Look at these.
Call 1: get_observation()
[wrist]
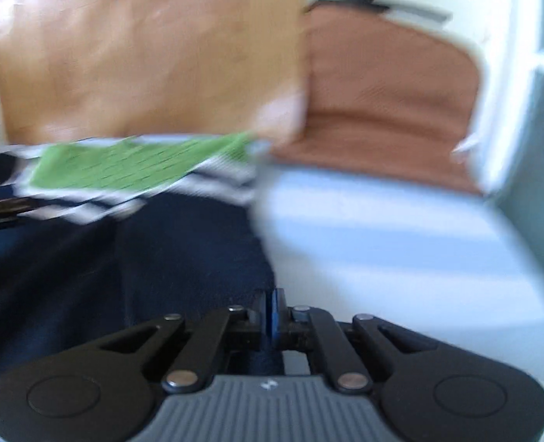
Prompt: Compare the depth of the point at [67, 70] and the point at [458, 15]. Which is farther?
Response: The point at [67, 70].

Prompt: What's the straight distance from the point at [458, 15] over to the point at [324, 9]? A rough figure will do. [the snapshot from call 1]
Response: About 23 centimetres.

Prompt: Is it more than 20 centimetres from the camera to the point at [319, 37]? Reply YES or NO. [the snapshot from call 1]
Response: YES.

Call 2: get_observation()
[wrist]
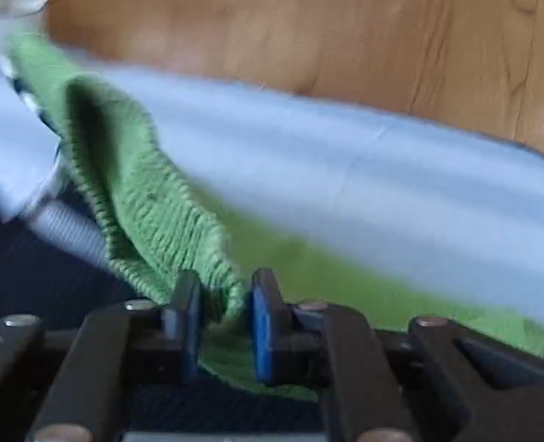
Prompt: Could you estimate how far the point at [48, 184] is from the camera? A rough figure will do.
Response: About 42 centimetres.

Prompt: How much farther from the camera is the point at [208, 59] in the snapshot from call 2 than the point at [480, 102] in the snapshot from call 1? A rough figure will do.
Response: 32 centimetres.

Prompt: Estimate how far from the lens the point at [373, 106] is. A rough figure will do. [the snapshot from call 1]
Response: About 42 centimetres.

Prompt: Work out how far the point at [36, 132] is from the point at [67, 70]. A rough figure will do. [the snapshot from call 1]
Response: About 20 centimetres.

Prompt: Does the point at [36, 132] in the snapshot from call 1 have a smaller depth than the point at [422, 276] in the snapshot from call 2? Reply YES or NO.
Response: NO.

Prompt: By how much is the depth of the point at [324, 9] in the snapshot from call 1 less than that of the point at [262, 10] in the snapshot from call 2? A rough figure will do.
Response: 29 centimetres.

